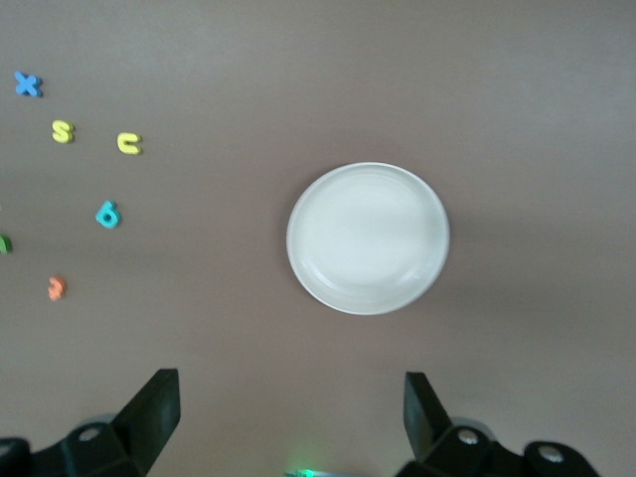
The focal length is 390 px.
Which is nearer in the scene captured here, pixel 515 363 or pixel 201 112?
pixel 201 112

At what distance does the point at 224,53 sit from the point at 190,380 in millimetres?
451

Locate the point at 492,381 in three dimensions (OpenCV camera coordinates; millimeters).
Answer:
(251, 206, 558)

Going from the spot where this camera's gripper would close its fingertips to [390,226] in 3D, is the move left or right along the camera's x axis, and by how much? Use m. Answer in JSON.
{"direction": "right", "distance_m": 0.099}

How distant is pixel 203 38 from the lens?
43.2 centimetres

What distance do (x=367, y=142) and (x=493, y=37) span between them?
0.180m

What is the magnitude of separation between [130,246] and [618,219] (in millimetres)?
634

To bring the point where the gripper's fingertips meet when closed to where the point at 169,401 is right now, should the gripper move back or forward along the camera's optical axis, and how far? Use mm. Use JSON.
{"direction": "back", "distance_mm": 22}

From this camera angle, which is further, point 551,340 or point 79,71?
point 551,340

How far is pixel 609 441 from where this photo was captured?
58.4 cm

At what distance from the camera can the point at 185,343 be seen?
1.809 feet

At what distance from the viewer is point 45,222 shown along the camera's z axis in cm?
50.1

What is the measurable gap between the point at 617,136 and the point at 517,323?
264 millimetres

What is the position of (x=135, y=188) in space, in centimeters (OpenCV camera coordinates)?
(-23.5, -6.6, 48.5)

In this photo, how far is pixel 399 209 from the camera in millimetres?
482

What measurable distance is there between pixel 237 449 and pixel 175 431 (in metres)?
0.101

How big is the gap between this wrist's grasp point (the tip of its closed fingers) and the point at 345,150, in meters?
0.350

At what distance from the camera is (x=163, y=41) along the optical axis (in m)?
0.434

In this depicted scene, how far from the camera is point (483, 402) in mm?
570

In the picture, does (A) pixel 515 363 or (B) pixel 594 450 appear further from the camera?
(B) pixel 594 450

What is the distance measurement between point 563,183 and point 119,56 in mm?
553

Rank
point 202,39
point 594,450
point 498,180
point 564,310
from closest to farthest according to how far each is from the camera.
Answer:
point 202,39, point 498,180, point 564,310, point 594,450

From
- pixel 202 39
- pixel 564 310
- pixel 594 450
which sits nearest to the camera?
pixel 202 39

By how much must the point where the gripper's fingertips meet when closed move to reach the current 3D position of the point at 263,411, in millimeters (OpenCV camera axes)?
(-76, 202, 419)

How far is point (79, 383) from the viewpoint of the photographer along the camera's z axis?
57.6cm

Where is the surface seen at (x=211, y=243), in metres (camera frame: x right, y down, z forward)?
(-0.144, 0.005, 0.506)

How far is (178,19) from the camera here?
1.400ft
